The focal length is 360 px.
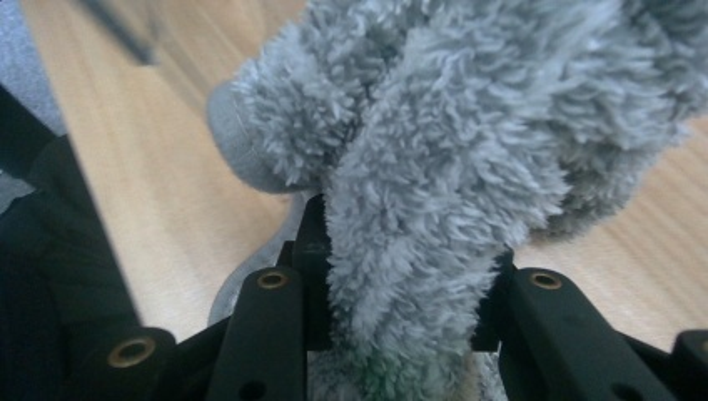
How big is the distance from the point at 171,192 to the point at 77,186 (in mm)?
158

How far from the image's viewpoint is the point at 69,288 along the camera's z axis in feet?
0.774

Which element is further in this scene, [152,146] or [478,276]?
[152,146]

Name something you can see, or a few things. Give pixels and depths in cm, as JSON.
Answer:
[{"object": "grey cloth", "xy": [434, 142], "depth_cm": 6.2}]

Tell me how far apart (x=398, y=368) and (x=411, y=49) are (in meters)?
0.061

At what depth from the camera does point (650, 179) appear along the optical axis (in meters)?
0.129

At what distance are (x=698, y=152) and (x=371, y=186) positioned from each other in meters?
0.138

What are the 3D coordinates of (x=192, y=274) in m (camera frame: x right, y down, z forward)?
(-0.061, 0.028, 0.137)

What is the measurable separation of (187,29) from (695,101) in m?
0.200

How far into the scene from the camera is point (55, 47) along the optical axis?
18.9cm

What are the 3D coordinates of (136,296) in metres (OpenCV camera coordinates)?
(-0.082, 0.037, 0.137)

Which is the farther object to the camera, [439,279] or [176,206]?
[176,206]

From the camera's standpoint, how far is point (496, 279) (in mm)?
74

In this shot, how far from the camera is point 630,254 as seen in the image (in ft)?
0.398

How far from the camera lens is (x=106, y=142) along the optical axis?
6.45 inches

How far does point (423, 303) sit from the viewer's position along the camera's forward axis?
2.71 inches

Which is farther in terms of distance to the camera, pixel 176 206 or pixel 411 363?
pixel 176 206

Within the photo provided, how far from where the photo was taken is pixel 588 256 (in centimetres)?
12.3
